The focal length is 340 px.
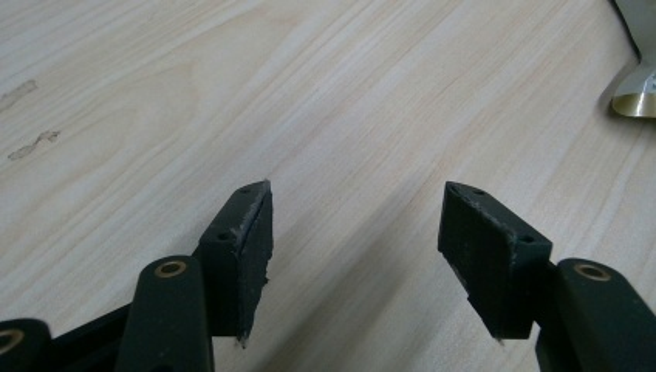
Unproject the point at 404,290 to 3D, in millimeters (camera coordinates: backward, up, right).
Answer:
(-119, -37, 27)

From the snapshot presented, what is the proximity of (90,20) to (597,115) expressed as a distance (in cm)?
23.7

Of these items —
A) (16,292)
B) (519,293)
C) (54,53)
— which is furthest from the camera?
(54,53)

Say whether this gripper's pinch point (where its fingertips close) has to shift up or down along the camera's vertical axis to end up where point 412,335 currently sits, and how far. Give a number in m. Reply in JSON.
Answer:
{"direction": "down", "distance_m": 0.043}

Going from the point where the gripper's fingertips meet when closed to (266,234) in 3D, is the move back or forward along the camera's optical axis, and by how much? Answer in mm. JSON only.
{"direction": "back", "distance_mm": 24}

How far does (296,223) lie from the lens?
125mm

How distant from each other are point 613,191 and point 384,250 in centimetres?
10.2

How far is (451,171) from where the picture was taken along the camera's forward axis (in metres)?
0.137

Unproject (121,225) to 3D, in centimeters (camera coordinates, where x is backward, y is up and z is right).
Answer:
(-12.0, -1.4, -7.5)

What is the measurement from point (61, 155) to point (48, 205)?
0.020 m

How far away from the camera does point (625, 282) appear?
2.47 inches

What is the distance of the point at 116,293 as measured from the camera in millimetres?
112

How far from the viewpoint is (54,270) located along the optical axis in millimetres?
113

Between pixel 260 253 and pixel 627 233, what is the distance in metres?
0.144

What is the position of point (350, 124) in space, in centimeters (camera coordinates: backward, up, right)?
(-14.2, 2.6, 0.9)

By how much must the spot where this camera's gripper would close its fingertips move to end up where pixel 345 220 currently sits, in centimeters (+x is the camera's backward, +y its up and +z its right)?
(-1.3, -0.6, -0.3)

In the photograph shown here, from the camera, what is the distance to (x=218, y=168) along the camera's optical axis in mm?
131

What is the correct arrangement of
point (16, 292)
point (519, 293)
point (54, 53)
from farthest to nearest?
point (54, 53), point (16, 292), point (519, 293)

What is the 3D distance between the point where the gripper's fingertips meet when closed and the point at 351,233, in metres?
0.016

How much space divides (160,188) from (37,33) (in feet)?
0.317

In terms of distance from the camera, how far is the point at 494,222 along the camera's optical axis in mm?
76

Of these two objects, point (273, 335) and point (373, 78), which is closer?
point (273, 335)

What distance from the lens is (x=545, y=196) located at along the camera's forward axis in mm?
136

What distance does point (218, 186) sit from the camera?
128 mm

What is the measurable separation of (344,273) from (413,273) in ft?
0.083

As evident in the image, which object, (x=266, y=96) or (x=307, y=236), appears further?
(x=266, y=96)

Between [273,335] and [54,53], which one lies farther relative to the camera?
[54,53]
